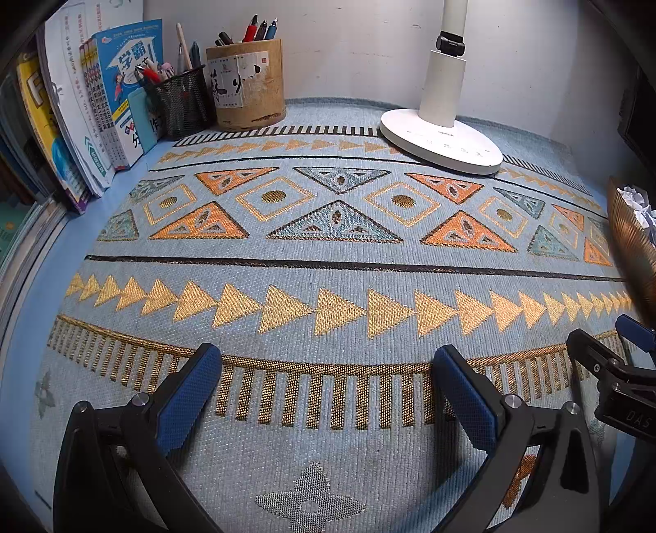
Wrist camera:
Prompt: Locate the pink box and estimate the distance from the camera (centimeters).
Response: I'd need a view that shows the pink box, and this one doesn't.

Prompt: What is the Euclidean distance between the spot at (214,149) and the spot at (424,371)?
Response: The distance is about 29.2 cm.

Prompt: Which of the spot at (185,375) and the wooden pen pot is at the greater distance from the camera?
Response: My answer is the wooden pen pot.

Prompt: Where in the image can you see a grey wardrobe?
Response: The camera can't see the grey wardrobe from here.

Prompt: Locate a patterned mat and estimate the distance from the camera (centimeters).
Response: (328,263), 14.7 cm

